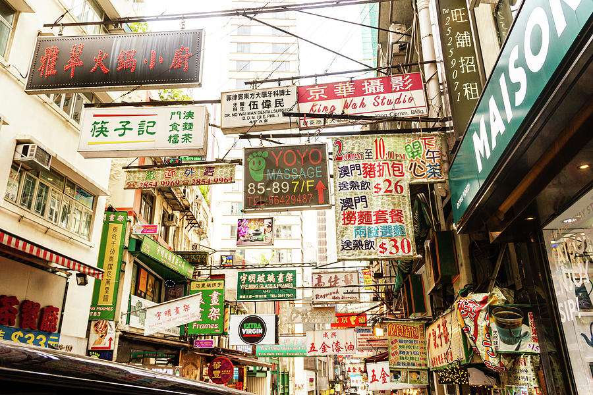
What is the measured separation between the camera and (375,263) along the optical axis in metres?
30.3

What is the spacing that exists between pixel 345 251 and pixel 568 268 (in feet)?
14.0

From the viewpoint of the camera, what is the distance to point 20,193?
1068cm

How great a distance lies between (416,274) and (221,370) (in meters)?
12.8

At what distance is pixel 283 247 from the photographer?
5275cm

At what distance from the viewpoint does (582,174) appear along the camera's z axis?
4461 mm

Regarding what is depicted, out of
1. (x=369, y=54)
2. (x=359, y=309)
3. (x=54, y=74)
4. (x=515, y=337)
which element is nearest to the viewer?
(x=515, y=337)

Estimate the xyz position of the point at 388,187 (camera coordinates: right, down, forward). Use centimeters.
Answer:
(197, -22, 897)

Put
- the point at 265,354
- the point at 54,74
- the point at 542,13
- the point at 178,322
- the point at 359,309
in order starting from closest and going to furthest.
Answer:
the point at 542,13
the point at 54,74
the point at 178,322
the point at 265,354
the point at 359,309

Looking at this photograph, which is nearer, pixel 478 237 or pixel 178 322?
pixel 478 237

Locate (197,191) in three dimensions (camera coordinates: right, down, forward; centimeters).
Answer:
(-695, -40, 2958)

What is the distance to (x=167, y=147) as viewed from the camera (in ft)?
28.1

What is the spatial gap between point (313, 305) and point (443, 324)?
13669mm

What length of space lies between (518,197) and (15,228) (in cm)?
1088

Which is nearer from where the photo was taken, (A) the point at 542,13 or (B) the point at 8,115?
(A) the point at 542,13

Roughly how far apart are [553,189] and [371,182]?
4461 mm

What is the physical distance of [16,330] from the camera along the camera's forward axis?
10.0 m

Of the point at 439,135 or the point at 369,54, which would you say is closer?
the point at 439,135

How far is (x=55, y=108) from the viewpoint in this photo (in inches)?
478

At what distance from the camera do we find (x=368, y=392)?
52875mm

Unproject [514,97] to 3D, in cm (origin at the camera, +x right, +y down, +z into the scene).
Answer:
(212, -97, 406)

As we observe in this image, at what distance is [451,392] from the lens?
1280cm

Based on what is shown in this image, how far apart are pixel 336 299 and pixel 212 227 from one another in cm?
2272
